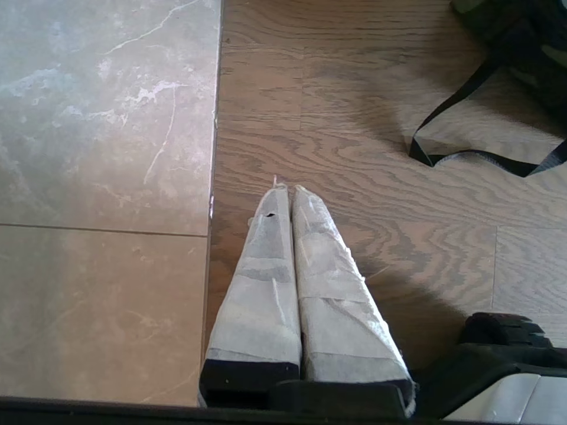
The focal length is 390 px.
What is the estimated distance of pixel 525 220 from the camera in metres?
0.619

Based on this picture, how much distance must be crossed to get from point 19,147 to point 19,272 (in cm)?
19.5

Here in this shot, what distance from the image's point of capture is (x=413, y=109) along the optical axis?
610mm

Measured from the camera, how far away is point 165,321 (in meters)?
0.571

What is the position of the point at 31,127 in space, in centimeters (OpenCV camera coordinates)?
(-39.2, -13.3, 56.9)

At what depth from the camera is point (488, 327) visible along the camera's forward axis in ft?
1.762

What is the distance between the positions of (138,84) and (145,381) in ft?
1.501

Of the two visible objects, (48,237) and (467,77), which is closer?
(48,237)

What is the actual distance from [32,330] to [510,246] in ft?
2.469

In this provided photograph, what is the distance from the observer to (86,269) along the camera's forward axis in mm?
567

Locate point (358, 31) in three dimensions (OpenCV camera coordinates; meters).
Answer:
(0.114, -0.279, 0.606)

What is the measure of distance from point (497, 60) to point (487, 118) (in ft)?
0.343

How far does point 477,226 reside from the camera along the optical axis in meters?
0.614

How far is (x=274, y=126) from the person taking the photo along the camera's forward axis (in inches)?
23.48

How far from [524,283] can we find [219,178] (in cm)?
49.7

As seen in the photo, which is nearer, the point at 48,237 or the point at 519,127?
the point at 48,237

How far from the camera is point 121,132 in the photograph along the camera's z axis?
1.894ft

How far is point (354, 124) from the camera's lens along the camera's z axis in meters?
0.604

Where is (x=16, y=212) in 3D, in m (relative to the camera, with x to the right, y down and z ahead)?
(-0.416, 0.000, 0.566)

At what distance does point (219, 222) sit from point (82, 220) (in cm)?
21.1
